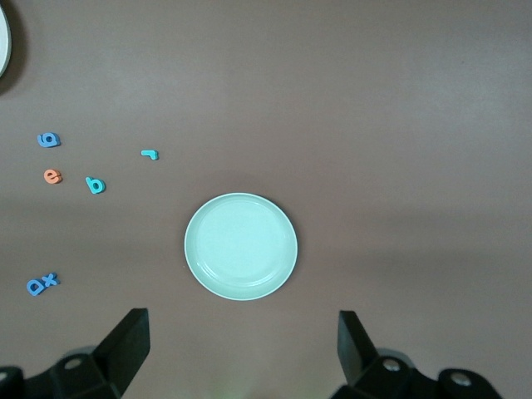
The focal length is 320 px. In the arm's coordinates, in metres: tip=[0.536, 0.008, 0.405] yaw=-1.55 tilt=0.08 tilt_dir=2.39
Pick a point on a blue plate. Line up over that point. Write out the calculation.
Blue plate: at (241, 241)
Spot straight below the gripper: (273, 193)
Error right in the image ≈ -0.058 m
Error up in the image ≈ -0.086 m
Image right, in the arm's axes = (cos(yaw), sin(yaw)) = (cos(-1.55), sin(-1.55)) = (0.021, -1.000)
Image up, in the arm's axes = (-sin(yaw), cos(yaw)) = (1.000, 0.021)
Move = error right × image right + error up × image up = -0.058 × (0.021, -1.000) + (-0.086) × (1.000, 0.021) = (-0.087, 0.056) m
Target = tip + move = (0.536, 0.008) + (-0.087, 0.056) = (0.449, 0.064) m
Distance to move = √((-0.087)² + 0.056²) = 0.103 m
Already lined up (within 0.02 m)? 0.103 ≥ 0.02, so no
